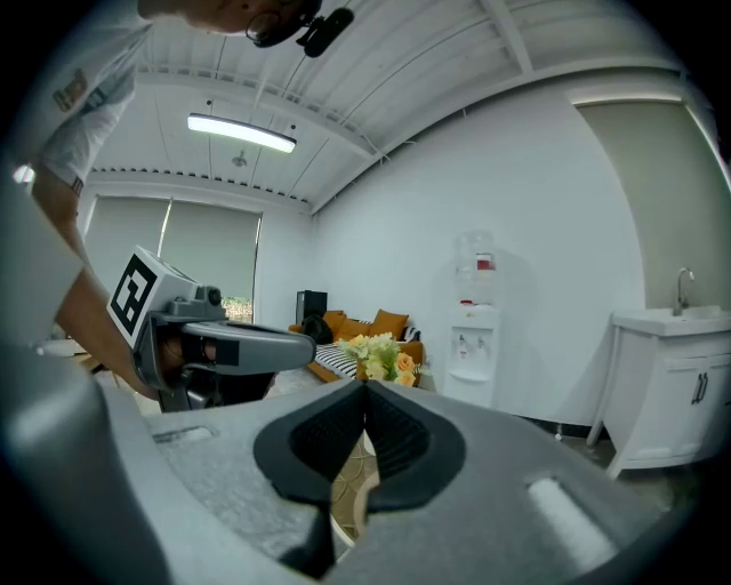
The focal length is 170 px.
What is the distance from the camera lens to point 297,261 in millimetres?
3301

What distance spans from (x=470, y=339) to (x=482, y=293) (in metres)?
0.293

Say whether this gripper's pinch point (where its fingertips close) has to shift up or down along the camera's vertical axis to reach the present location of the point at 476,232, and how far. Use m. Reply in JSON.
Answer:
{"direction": "up", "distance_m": 0.431}

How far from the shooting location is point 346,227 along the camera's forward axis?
2.591 metres

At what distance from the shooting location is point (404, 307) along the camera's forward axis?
1683 mm

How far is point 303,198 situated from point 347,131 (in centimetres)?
190.0

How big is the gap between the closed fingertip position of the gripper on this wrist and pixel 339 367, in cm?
133.9

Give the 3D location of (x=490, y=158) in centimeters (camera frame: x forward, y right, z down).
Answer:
(103.5, 103.1, -111.9)

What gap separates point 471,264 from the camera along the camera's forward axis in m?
0.966

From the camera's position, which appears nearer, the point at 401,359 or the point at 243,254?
the point at 401,359

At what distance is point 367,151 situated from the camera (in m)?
1.842

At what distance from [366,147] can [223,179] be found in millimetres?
2591

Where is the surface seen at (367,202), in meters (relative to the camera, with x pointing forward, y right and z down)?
(2.241, 0.001, -1.244)

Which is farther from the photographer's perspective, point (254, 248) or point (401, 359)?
point (254, 248)

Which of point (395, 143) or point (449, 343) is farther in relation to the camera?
point (395, 143)

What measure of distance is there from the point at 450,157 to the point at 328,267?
92.51 inches

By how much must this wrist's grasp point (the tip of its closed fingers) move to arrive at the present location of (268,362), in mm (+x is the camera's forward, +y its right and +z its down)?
(2, -63, -2)

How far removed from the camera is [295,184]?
8.942ft

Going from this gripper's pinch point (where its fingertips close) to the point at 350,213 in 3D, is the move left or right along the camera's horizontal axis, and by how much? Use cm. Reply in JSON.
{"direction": "left", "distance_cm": 26.0}

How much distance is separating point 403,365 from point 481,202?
1.439 meters

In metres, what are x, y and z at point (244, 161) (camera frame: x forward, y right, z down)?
(1.536, -1.491, -1.593)

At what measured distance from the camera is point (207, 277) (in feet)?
7.672

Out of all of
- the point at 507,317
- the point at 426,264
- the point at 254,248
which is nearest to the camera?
the point at 507,317

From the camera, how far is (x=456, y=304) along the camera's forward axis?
109.4cm

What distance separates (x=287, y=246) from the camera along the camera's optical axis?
125.10 inches

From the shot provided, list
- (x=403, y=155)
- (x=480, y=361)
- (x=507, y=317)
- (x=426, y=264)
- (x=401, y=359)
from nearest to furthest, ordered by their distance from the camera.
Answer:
1. (x=401, y=359)
2. (x=480, y=361)
3. (x=507, y=317)
4. (x=426, y=264)
5. (x=403, y=155)

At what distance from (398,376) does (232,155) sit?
335.0 centimetres
